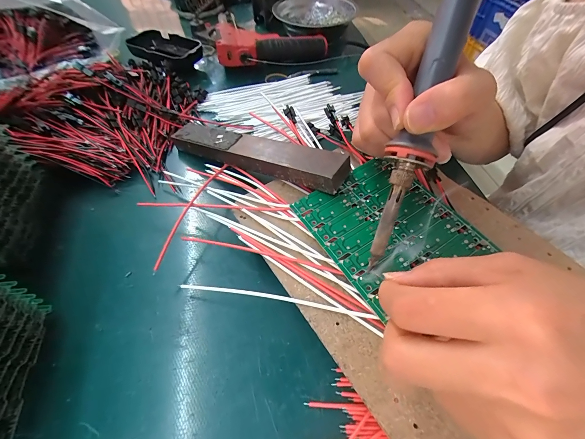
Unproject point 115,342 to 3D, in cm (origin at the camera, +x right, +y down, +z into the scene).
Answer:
(-11.9, 8.3, 18.9)

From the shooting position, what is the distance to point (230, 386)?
0.17 meters

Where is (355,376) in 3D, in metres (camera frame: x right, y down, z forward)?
(0.034, 0.086, 0.153)

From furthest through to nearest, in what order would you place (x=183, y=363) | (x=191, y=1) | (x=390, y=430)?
(x=191, y=1), (x=183, y=363), (x=390, y=430)

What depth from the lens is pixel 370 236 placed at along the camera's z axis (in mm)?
187

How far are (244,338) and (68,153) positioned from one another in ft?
0.76

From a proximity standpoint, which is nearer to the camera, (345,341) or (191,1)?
(345,341)

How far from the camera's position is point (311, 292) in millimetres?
181

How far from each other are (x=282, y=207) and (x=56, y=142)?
22.0 cm

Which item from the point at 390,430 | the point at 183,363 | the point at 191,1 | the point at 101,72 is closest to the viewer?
the point at 390,430

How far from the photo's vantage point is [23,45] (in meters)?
0.40

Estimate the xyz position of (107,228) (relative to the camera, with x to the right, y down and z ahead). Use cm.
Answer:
(-16.1, 0.8, 24.4)

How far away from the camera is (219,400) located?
6.66 inches

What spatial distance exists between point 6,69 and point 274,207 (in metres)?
0.49

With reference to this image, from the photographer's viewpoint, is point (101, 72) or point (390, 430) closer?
point (390, 430)

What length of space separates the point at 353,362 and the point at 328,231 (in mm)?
80

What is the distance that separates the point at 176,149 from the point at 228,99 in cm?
9.3

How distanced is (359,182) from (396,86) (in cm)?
7.7

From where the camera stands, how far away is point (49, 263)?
8.79 inches

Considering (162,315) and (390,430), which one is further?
(162,315)

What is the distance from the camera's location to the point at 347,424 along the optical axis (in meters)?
0.16

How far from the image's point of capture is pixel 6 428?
161 mm

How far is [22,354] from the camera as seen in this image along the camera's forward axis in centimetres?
17.6
